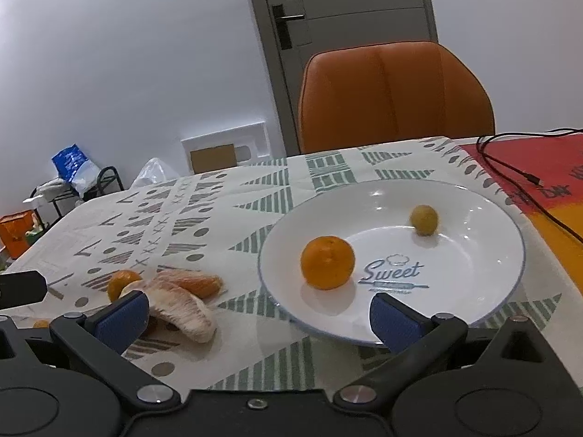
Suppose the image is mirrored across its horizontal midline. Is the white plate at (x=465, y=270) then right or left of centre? right
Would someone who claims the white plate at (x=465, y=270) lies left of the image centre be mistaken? yes
